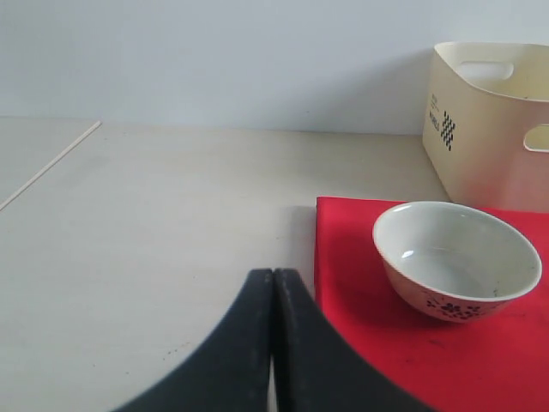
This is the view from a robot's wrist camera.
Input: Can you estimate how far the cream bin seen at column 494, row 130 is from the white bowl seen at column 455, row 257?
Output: 0.109 m.
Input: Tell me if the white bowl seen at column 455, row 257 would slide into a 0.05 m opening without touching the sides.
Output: No.
